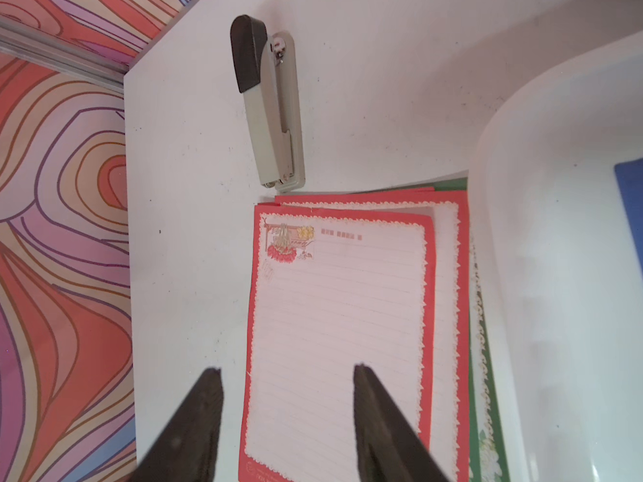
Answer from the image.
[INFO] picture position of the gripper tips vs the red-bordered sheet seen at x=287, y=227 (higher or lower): lower
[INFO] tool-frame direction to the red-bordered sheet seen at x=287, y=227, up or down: down
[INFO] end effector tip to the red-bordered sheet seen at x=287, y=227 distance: 23 cm
